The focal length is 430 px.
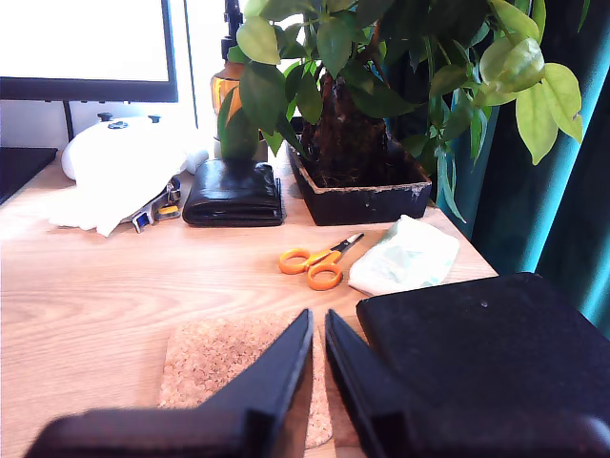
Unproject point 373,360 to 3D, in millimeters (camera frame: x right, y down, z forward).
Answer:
(14, 29, 97)

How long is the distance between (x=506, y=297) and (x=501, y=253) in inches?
14.11

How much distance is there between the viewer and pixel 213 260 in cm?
36.6

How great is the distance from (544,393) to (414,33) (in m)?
0.28

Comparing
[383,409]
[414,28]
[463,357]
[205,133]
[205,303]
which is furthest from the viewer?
[205,133]

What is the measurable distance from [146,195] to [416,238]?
0.823 ft

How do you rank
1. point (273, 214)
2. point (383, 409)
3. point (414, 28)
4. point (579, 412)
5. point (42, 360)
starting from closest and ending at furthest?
point (383, 409)
point (579, 412)
point (42, 360)
point (414, 28)
point (273, 214)

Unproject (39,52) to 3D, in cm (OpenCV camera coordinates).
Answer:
(-22.4, -14.6, 35.9)

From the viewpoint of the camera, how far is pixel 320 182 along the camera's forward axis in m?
0.45

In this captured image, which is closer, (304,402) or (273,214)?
(304,402)

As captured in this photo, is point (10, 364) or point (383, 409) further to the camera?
point (10, 364)

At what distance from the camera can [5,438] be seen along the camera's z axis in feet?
0.74

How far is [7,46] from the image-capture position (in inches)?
14.00

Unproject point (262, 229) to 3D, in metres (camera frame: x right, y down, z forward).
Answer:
(-0.046, 0.001, 0.413)

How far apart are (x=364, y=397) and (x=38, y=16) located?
0.40 meters

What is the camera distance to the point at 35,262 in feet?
1.16

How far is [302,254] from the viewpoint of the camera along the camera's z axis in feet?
1.22

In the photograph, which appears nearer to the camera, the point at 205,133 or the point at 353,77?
the point at 353,77

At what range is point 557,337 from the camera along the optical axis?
262 mm

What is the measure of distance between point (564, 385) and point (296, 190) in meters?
0.32

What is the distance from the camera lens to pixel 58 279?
13.25 inches

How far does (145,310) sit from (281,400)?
259 millimetres

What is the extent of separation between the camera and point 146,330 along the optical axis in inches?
11.64
